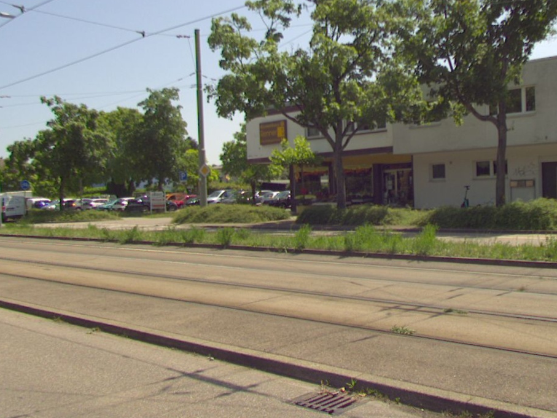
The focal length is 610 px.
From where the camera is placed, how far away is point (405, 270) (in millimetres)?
10973

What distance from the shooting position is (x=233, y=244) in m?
16.6

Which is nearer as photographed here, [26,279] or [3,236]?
[26,279]

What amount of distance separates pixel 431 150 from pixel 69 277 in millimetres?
22903

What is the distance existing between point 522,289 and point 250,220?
22599 millimetres

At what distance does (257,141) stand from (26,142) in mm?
20433

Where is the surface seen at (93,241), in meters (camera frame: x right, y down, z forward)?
(-6.23, 1.08, 21.32)

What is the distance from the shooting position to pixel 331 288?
9.46 meters

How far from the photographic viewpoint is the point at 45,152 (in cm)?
4906

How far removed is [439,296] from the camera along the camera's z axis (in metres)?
8.28

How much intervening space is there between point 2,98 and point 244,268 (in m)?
18.5

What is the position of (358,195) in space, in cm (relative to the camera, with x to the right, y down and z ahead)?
(499, -84, 3769)

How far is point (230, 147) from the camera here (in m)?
68.8

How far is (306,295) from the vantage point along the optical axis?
8.77m

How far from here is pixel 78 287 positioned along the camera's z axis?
10.9 meters

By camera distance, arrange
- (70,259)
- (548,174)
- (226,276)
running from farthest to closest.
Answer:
(548,174) > (70,259) > (226,276)

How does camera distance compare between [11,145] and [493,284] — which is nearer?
[493,284]

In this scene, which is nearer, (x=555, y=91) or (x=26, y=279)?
(x=26, y=279)

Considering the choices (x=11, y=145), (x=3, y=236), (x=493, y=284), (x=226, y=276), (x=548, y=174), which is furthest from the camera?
(x=11, y=145)

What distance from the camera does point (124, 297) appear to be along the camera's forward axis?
9.50 m

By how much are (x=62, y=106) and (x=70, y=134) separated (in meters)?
5.63

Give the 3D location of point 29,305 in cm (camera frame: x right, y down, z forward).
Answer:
(-363, 137, 933)

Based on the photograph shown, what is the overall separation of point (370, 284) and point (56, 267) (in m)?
8.38
